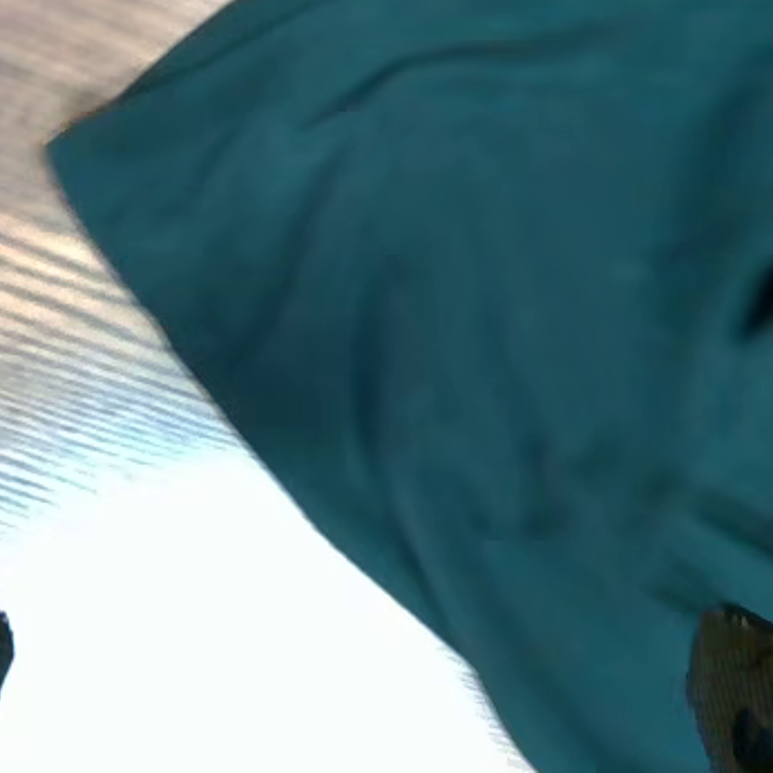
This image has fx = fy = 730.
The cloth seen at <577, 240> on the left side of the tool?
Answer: No
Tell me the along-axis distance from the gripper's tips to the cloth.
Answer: 150 mm
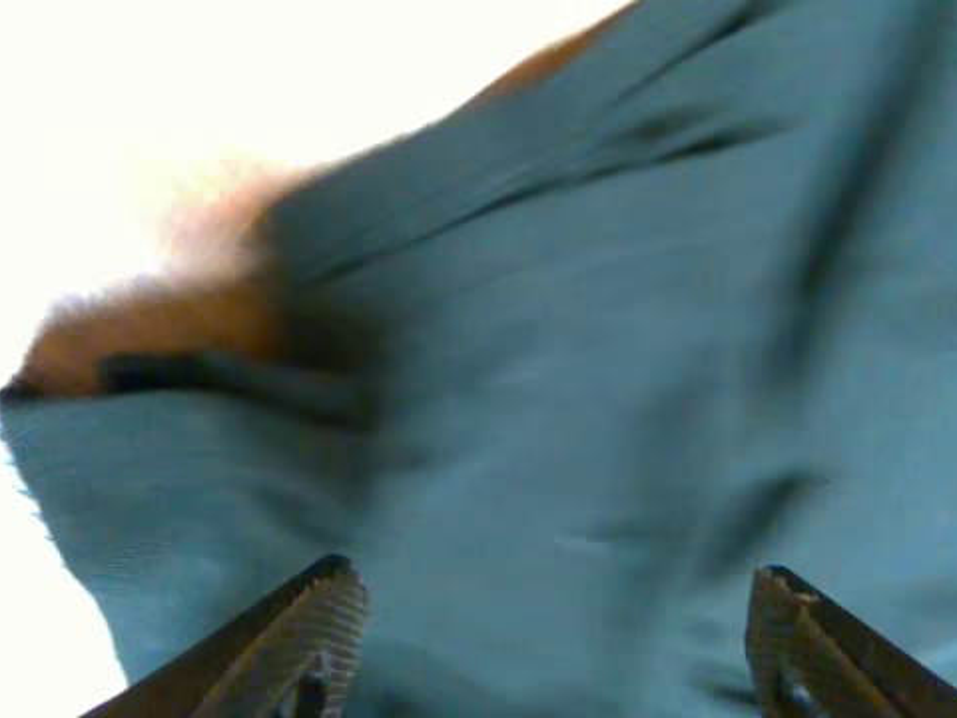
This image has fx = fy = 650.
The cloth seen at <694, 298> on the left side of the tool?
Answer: No
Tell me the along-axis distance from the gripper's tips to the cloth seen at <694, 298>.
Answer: 98 mm
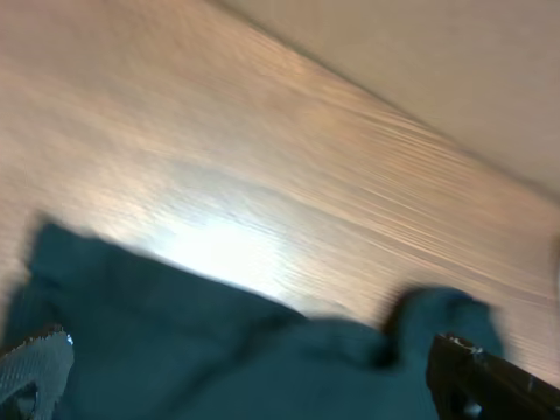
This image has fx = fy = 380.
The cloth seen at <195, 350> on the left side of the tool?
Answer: Yes
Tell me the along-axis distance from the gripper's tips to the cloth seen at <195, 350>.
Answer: 162 mm
